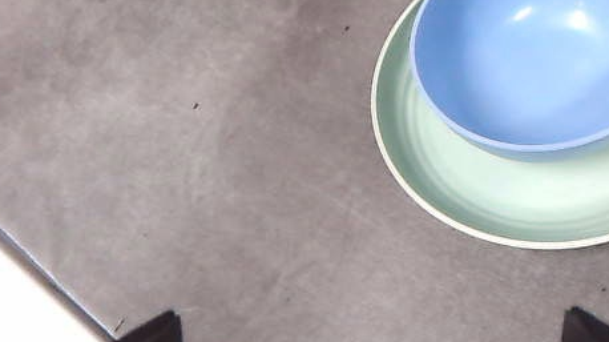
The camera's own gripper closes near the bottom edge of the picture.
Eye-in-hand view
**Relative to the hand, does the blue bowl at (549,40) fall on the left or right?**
Should be right.

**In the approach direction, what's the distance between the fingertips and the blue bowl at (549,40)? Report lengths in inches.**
10.5 in forward.

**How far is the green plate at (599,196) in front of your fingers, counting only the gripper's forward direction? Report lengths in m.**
About 0.188 m, forward only.

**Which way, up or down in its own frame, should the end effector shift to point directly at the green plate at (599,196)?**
The gripper should go down.

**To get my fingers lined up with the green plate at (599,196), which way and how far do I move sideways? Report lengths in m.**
Close to 0.119 m right.

